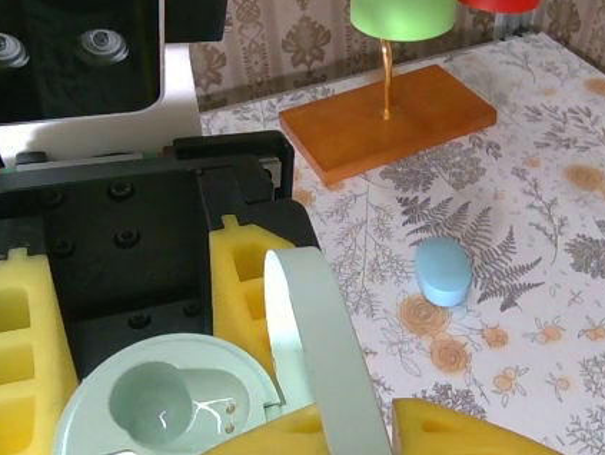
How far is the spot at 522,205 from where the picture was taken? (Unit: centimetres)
Roughly 51.2 cm.
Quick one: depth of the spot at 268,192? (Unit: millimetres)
Roughly 148 mm.
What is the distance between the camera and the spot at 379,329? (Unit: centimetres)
Roughly 43.2 cm.
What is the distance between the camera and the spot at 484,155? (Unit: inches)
Roughly 22.4 in.
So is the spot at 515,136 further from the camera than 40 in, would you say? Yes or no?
No.
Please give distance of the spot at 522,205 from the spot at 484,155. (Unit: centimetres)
Roughly 8.2 cm.
